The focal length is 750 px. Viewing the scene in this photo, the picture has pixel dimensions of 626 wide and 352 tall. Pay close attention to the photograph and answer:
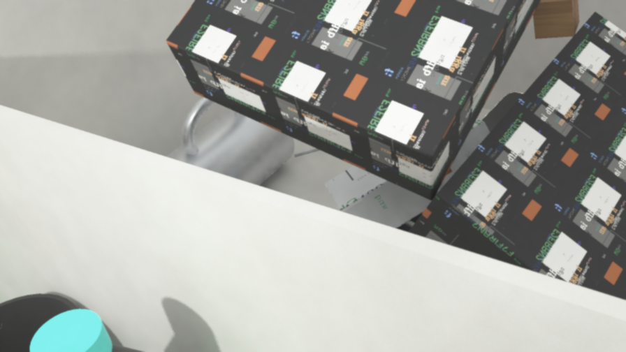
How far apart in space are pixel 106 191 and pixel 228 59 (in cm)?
9.7

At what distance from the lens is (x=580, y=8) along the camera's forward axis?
0.576 m

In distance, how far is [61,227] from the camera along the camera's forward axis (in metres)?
0.391

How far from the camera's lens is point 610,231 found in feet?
1.293

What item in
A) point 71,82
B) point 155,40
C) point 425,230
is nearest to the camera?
point 425,230

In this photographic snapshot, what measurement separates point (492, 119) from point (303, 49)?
0.855 ft

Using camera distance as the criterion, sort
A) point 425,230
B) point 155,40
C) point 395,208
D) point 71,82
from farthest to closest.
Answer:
point 155,40, point 71,82, point 395,208, point 425,230

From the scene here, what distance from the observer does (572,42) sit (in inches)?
18.79

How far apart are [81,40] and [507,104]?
33.7cm

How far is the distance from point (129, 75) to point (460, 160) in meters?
0.282

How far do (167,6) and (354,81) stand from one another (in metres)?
0.315

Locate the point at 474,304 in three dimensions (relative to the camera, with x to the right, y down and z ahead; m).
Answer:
(0.048, 0.038, 0.223)

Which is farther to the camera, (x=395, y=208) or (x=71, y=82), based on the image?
(x=71, y=82)

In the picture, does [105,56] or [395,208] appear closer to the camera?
[395,208]

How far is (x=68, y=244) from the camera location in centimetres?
40.0

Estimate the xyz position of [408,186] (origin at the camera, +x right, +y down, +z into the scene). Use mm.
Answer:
(50, 6, 391)

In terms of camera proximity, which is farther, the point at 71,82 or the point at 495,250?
the point at 71,82

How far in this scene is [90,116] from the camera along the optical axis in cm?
59.5

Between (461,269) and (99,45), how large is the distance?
444 millimetres

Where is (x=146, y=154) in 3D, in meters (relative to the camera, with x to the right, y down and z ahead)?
(-0.067, -0.009, 0.302)

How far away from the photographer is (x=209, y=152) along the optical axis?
1.940 feet

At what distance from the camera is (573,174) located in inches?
16.15

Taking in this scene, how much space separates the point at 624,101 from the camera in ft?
1.503
